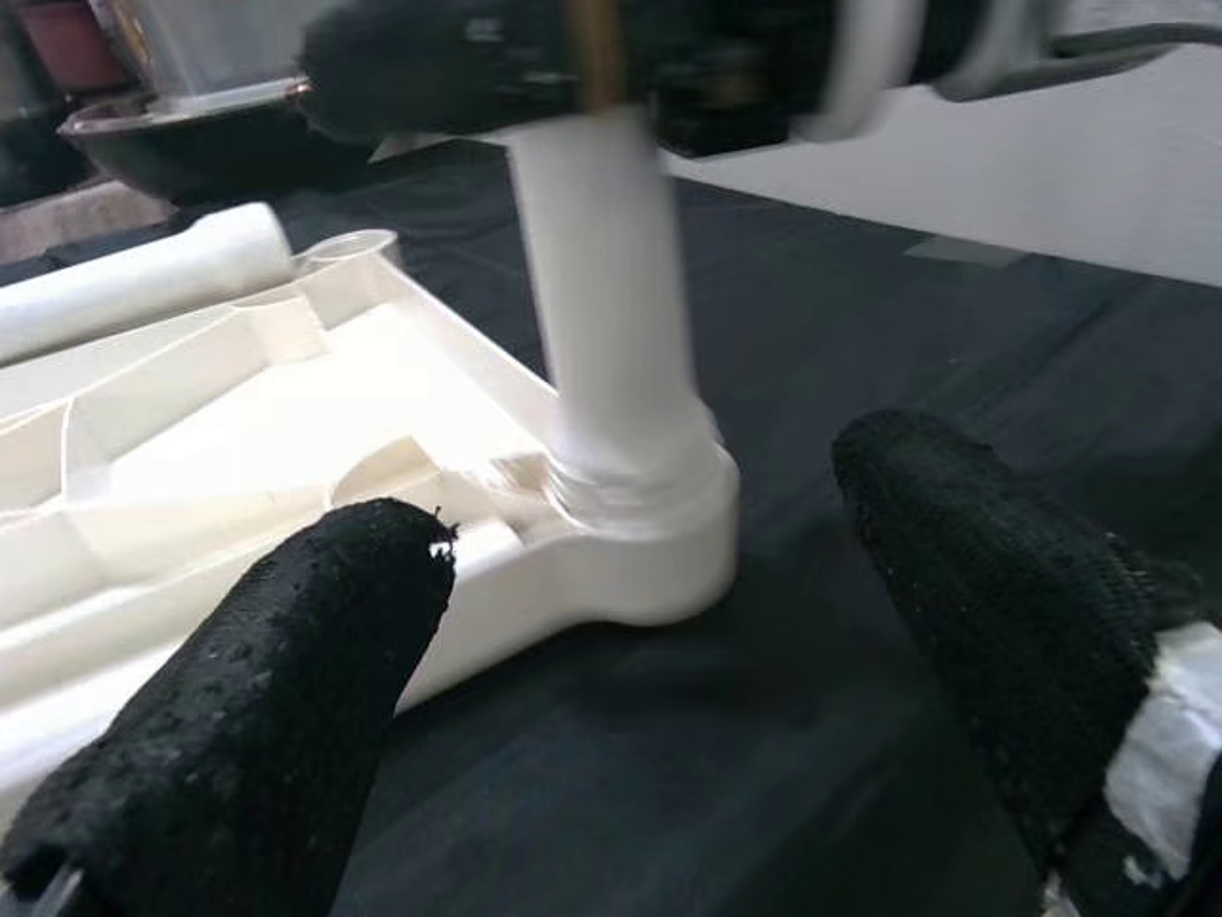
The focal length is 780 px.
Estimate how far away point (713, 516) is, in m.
0.21
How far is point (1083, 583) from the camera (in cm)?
6.3
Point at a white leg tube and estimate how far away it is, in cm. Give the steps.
Pixel: (634, 440)
Endpoints: (543, 330), (684, 306)
Apparent span = sqrt((684 - 543)**2 + (330 - 306)**2) = 143 px
Actual span ~ 3.5 cm
Depth = focal length * actual span / apparent span = 780 * 3.5 / 143 = 19.1 cm
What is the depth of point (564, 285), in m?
0.18
